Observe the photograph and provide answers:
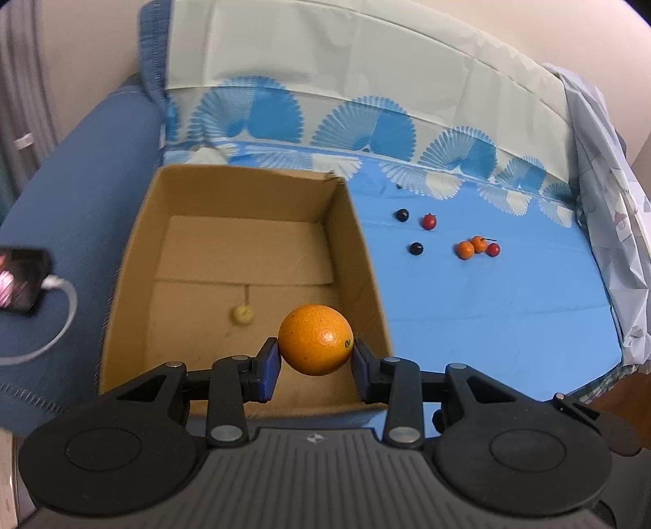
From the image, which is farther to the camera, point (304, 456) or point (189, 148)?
point (189, 148)

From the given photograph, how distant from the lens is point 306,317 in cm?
13.7

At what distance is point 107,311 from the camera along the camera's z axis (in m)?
0.319

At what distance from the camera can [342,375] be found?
0.362 meters

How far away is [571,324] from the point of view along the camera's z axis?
52.6 centimetres

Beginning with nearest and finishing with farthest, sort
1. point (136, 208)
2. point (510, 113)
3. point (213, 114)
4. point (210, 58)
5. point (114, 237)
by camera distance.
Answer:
point (114, 237), point (136, 208), point (210, 58), point (213, 114), point (510, 113)

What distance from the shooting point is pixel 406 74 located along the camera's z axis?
573 millimetres

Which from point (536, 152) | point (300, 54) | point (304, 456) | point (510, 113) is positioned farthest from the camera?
point (536, 152)

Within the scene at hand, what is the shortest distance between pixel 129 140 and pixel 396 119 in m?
0.586

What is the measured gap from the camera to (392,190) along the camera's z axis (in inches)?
25.78

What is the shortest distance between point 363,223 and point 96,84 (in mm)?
864

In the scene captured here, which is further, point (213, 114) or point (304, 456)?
point (213, 114)

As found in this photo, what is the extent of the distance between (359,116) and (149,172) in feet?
1.544

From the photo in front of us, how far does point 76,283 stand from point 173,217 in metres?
0.221

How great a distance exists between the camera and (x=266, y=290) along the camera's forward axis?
16.37 inches

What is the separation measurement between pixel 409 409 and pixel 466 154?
33.73 inches

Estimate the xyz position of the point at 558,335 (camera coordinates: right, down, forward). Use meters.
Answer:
(0.529, 0.138, 0.498)

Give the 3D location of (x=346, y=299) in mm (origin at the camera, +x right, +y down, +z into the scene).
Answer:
(38, 36, 409)

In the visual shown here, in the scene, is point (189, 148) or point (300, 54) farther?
point (189, 148)

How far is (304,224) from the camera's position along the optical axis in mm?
505

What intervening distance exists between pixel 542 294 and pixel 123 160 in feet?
2.895

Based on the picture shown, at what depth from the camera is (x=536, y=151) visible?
738 millimetres

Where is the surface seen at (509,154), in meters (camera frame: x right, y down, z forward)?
(0.585, -0.362, 0.740)
